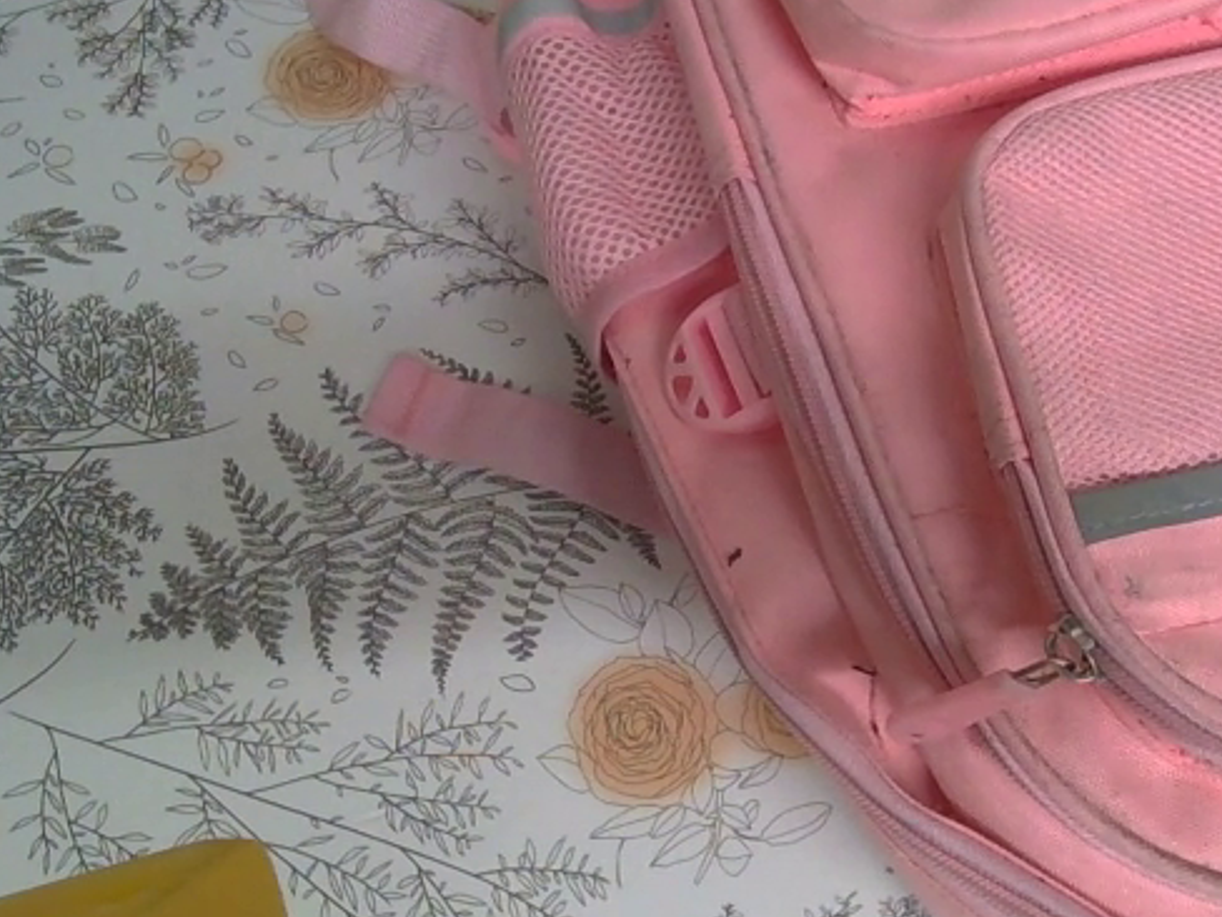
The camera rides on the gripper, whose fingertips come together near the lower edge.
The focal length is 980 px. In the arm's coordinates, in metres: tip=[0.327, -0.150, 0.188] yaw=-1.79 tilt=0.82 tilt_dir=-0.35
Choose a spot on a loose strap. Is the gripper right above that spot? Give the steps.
Loose strap: at (502, 432)
Going straight down, the gripper lands at: (672, 886)
Offset right in the image ~ -0.052 m
Offset up in the image ~ 0.125 m
Image right, in the arm's axes = (cos(yaw), sin(yaw)) = (cos(-1.79), sin(-1.79)) = (-0.217, -0.976)
Image up, in the arm's axes = (-sin(yaw), cos(yaw)) = (0.976, -0.217)
Move = offset right * image right + offset up * image up = -0.052 * (-0.217, -0.976) + 0.125 * (0.976, -0.217) = (0.133, 0.024) m
New position = tip + move = (0.327, -0.150) + (0.133, 0.024) = (0.460, -0.126) m
Length of the move = sqrt(0.133**2 + 0.024**2) = 0.135 m
Lined up (within 0.02 m)? 0.135 >= 0.02, so no
